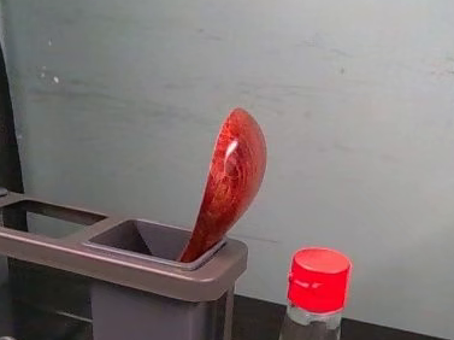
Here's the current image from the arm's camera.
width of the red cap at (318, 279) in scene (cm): 2.8
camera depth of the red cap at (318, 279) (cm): 22.0
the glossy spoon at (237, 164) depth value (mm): 216
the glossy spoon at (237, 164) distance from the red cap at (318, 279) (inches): 2.5
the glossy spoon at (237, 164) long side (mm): 67
